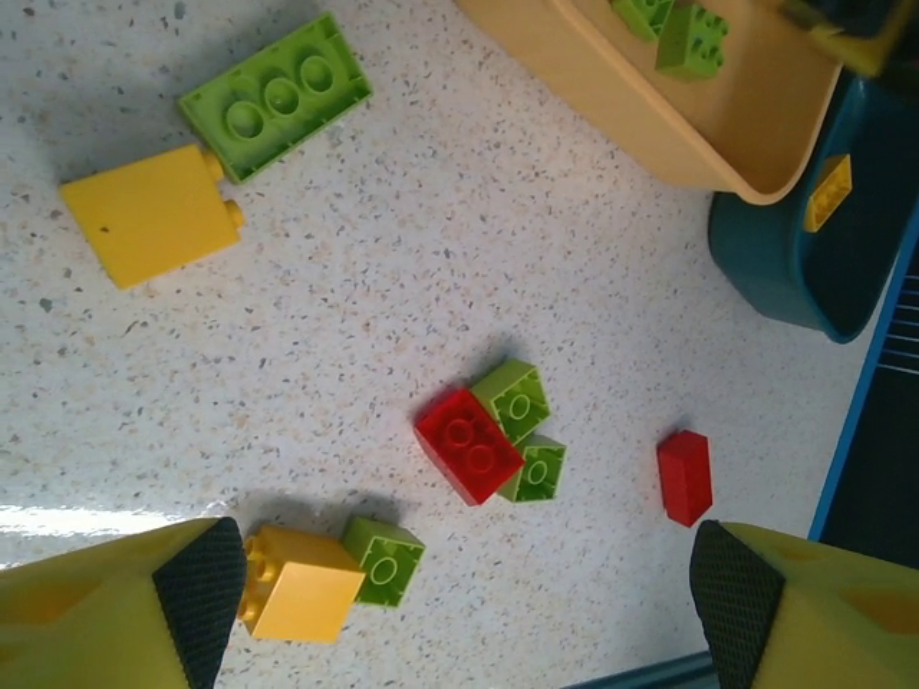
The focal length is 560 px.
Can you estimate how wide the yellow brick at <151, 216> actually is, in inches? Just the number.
1.5
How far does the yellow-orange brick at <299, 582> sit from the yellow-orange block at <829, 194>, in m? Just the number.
0.456
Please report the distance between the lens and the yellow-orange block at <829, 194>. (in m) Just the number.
0.426
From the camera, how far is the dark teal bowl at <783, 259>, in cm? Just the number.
33.5
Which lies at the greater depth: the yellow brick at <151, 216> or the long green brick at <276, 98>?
long green brick
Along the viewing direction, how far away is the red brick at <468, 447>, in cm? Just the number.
26.9
